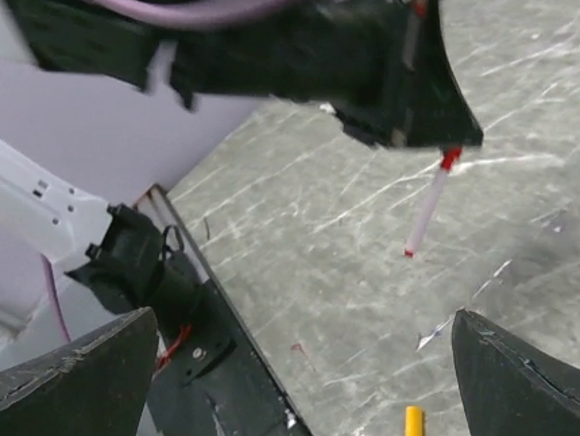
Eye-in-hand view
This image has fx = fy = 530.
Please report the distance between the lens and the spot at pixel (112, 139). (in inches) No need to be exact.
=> approximately 31 in
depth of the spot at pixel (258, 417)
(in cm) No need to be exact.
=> approximately 46 cm
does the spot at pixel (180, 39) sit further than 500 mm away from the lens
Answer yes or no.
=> no
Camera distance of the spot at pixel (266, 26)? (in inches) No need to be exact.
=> approximately 11 in
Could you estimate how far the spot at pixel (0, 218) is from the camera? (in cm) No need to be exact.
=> approximately 47 cm
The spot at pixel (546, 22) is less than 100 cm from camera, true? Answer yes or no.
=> yes
